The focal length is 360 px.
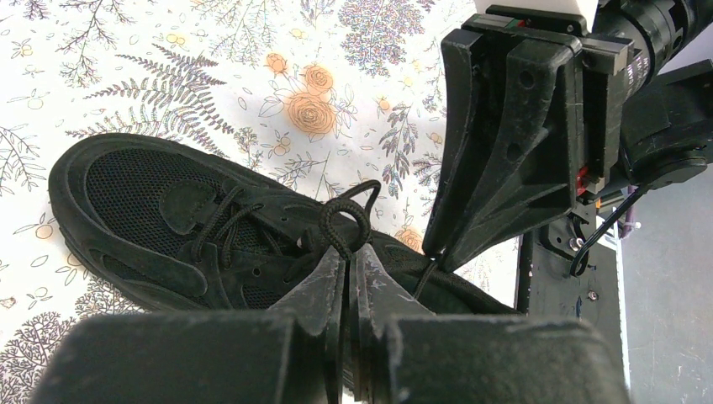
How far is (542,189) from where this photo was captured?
0.609 feet

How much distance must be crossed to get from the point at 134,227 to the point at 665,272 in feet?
1.796

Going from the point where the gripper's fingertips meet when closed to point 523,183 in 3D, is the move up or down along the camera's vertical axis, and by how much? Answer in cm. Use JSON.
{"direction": "up", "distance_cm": 3.1}

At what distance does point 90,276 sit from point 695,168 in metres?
0.444

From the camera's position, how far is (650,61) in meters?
0.170

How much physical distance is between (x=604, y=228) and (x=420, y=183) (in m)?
0.201

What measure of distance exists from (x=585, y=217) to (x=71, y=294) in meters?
0.455

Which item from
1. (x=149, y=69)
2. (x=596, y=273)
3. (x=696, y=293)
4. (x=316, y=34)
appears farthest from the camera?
(x=696, y=293)

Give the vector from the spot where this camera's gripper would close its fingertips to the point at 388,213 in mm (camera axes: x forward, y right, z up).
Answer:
(162, 28, 12)

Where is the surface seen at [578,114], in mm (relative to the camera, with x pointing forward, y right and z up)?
(151, 92, 38)

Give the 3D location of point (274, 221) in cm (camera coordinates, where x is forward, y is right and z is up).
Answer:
(18.5, -4.3, -0.8)

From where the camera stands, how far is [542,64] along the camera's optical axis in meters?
0.133

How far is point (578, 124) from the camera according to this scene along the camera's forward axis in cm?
15.5

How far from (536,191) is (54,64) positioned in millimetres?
322

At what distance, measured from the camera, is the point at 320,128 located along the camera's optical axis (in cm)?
31.4

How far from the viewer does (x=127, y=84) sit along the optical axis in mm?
262

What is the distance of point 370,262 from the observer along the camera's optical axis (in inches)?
4.48

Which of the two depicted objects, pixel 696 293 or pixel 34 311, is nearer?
pixel 34 311

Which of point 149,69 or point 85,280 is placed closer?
point 85,280

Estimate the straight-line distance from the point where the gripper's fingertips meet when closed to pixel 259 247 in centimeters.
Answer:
5.6

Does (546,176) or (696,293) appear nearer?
(546,176)

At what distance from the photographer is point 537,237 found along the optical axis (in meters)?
0.365

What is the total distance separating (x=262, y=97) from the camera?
30.3 centimetres

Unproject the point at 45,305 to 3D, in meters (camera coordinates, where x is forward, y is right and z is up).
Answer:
(0.201, -0.175, -0.056)

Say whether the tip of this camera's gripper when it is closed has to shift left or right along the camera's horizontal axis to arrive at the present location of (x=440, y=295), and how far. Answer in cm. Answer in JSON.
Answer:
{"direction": "right", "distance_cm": 4.9}

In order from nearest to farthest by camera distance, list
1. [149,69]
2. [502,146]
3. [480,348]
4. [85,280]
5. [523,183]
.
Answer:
[480,348] < [502,146] < [523,183] < [85,280] < [149,69]
